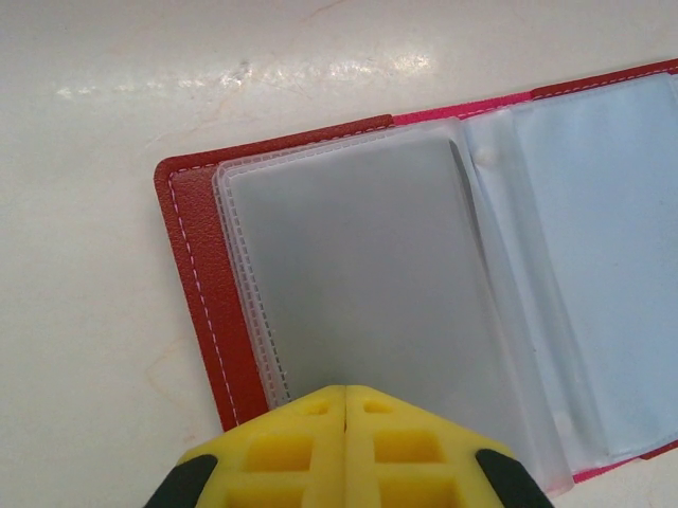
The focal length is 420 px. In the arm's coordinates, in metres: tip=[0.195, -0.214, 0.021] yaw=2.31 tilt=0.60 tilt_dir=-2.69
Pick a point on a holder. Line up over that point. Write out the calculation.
Holder: pixel (196, 285)
Where the gripper would land: (340, 400)
Gap right in the picture ~ -0.034 m
Gap up in the picture ~ 0.028 m
Picture right, in the arm's axes = (cos(yaw), sin(yaw)) = (cos(2.31), sin(2.31)) = (-0.674, 0.739)
Picture up, in the arm's axes = (-sin(yaw), cos(yaw)) = (-0.739, -0.674)
Move = gap right * picture right + gap up * picture up = -0.034 * (-0.674, 0.739) + 0.028 * (-0.739, -0.674) = (0.002, -0.044) m
New position = tip + move = (0.195, -0.214) + (0.002, -0.044) = (0.197, -0.258) m
Distance to move = sqrt(0.002**2 + (-0.044)**2) = 0.044 m
Lined up before the move (within 0.02 m)? 0.044 >= 0.02, so no
